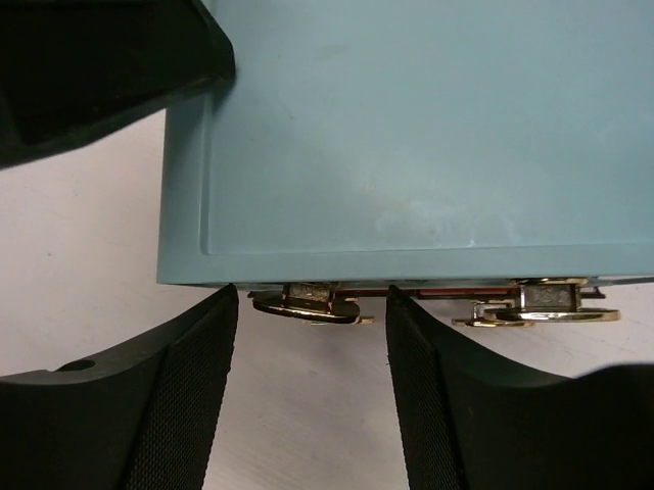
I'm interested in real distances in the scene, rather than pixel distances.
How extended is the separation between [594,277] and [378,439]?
17.6 centimetres

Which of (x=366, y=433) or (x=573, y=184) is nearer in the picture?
(x=573, y=184)

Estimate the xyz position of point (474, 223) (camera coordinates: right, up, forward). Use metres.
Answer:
(0.040, 0.008, 0.108)

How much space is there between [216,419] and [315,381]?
0.137 meters

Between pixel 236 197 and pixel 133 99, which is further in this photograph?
pixel 236 197

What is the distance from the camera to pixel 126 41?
0.091m

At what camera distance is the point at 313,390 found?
25.1 cm

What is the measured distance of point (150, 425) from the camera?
77 millimetres

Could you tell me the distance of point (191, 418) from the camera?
0.100 meters

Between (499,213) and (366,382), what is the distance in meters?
0.168

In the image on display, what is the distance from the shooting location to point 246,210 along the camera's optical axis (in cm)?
11.9

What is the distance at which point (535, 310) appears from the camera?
0.127m

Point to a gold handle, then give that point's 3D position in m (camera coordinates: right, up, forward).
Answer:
[305,302], at (-0.008, -0.018, 0.140)

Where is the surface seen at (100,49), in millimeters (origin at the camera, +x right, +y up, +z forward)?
(-49, 44, 86)

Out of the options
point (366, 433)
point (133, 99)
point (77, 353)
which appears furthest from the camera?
point (77, 353)

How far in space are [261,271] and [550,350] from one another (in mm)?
199

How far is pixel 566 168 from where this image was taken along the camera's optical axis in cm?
10.6

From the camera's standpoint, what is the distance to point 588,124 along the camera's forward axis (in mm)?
107
